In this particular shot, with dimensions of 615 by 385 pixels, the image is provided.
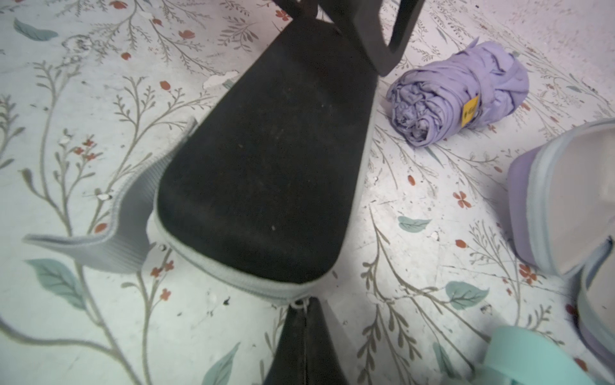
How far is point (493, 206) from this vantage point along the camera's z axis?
0.551 ft

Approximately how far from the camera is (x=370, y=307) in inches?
4.36

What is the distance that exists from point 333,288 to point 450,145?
0.16 meters

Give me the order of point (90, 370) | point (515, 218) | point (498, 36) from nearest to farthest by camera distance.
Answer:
point (90, 370), point (515, 218), point (498, 36)

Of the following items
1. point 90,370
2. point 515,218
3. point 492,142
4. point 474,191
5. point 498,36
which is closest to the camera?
point 90,370

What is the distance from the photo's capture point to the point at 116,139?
120 millimetres

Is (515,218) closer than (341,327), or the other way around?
(341,327)

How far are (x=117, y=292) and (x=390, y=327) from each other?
126 millimetres

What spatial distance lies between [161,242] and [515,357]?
16.4 cm

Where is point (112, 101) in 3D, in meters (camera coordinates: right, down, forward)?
(-0.117, -0.049, 0.131)

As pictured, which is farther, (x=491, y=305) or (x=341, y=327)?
(x=491, y=305)

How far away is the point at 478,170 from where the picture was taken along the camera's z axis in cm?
18.4

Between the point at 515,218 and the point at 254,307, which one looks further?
the point at 515,218

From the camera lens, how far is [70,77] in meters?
0.13

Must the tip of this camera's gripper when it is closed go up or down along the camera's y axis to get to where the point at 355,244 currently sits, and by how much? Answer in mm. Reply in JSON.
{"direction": "up", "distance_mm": 20}

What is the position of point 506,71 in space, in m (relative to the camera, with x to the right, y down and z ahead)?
(0.167, -0.090, 0.177)

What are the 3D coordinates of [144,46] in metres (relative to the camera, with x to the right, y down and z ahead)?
(-0.119, -0.098, 0.159)

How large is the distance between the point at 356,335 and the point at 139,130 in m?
0.16

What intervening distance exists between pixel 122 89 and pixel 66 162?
5.5cm

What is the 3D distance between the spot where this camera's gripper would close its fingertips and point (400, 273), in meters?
0.06

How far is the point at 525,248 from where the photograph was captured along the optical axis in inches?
5.47

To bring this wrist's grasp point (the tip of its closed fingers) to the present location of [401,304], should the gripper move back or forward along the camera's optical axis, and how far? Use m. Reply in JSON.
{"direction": "forward", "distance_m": 0.020}

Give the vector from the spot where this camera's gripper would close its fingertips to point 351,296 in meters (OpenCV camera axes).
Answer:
(0.024, 0.001, 0.016)

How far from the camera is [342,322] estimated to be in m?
0.10

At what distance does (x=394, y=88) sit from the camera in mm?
167

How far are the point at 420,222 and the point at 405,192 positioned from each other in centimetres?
2.1

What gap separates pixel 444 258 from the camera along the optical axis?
0.14 m
